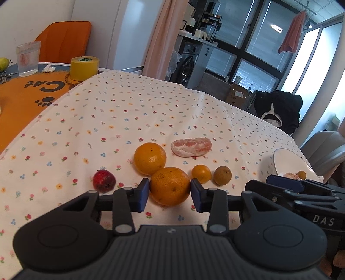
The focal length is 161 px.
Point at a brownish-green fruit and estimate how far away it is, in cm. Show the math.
Pixel: (222, 175)
Edge pixels: (215, 183), (229, 168)
Span in pixels = sqrt((229 - 215)^2 + (183 - 168)^2) = 21 px
Real span: about 2.8 cm
Depth = focal length * real span / span in pixels = 161 * 2.8 / 21 = 21.5 cm
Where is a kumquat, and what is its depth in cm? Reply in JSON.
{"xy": [201, 173], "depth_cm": 20.1}
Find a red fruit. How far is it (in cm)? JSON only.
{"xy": [104, 180], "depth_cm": 14.9}
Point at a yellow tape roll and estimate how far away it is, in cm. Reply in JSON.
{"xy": [84, 67], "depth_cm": 32.4}
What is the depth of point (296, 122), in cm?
95.6
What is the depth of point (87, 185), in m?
0.150
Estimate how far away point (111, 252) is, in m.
0.044
